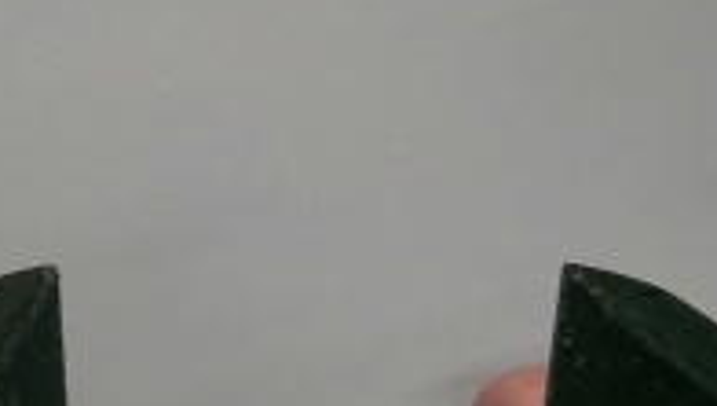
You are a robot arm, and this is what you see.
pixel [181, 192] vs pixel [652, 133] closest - Pixel [181, 192].
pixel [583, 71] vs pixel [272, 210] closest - Pixel [272, 210].
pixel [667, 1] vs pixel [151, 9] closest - Pixel [151, 9].
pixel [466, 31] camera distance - 0.417m.
